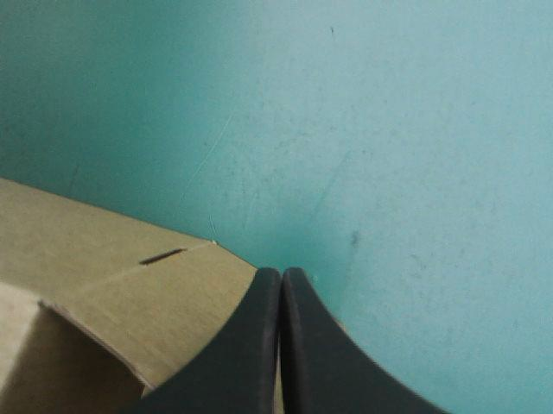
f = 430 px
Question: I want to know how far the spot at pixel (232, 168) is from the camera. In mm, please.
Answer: 287

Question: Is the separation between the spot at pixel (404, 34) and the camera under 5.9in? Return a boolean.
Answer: false

